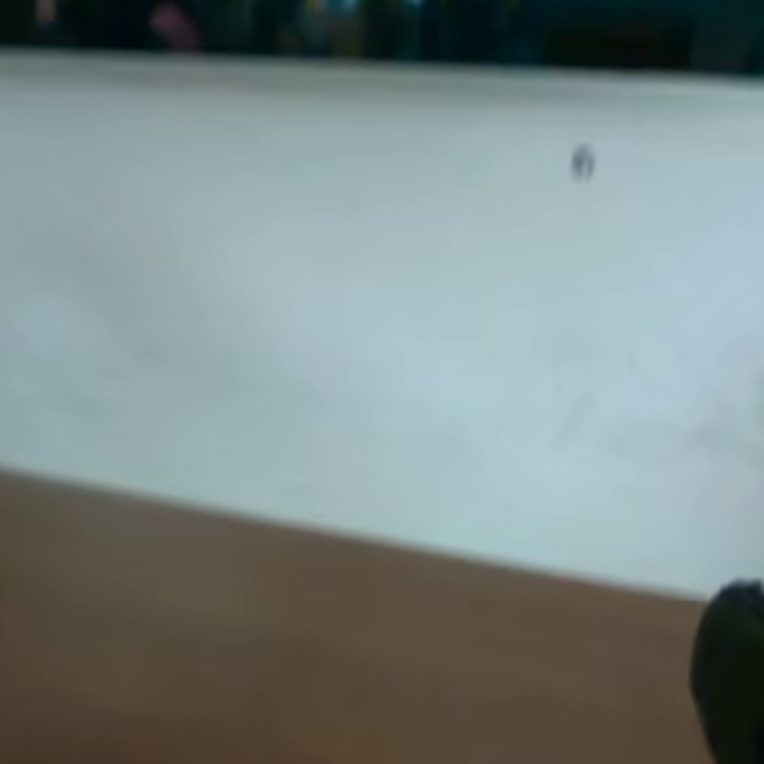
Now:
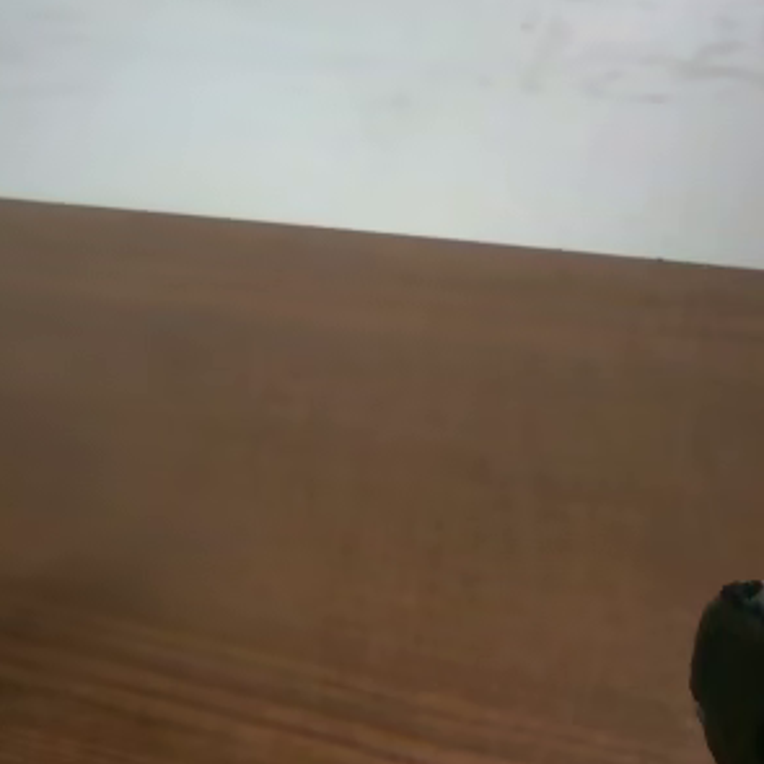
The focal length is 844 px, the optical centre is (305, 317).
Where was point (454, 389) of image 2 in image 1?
[485, 734]
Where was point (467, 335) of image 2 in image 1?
[498, 672]
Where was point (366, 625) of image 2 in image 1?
out of view
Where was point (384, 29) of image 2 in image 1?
[433, 384]
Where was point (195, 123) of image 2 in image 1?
[268, 441]
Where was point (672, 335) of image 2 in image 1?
[682, 683]
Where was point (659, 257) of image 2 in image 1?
[674, 590]
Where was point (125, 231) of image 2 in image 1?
[201, 532]
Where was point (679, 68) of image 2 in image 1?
[685, 436]
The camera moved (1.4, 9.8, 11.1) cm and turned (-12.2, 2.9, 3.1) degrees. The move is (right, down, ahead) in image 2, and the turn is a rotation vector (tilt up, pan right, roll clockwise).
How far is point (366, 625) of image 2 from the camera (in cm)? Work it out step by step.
In image 1: out of view, so can't triangulate
Depth ≈ 31.4 cm
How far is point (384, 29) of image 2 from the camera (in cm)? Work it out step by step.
In image 1: (433, 384)
Lens distortion: small
With the camera's turn undone = (433, 384) rotated by (12.2, -2.9, -3.1) degrees = (389, 198)
Parallax in y = 198 - 29 = 169 px
Pixels from centre = 198 - 317 = -119 px
Depth = (focal length * move down - pixels from centre * move ahead) / parallax = (844 * 9.8 - (-119) * 11.1) / 169 = (8271.2 - (-1320.9)) / 169 = 9592.1 / 169 = 56.8 cm
